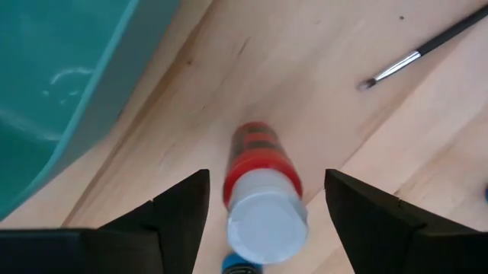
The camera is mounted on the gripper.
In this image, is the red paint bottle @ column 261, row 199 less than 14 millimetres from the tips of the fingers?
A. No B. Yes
A. No
